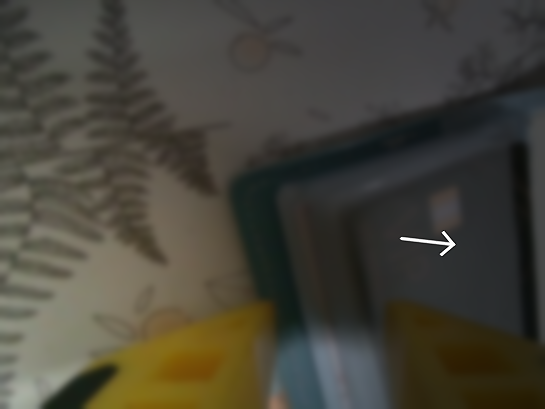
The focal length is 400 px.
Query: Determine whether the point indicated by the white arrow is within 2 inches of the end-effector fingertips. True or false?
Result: true
